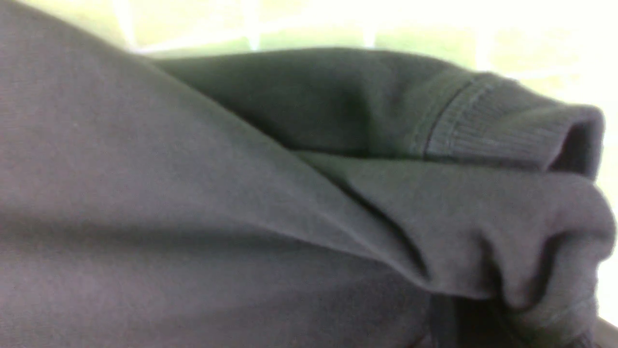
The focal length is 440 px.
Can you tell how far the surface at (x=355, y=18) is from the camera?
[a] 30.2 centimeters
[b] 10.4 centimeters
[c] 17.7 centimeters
[c]
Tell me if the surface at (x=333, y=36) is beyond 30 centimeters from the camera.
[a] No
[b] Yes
[a]
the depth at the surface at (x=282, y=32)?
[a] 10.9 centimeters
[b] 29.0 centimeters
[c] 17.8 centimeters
[c]
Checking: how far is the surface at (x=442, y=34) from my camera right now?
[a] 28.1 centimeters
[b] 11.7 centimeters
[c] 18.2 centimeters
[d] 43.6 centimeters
[c]
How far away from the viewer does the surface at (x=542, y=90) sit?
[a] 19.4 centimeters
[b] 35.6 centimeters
[a]
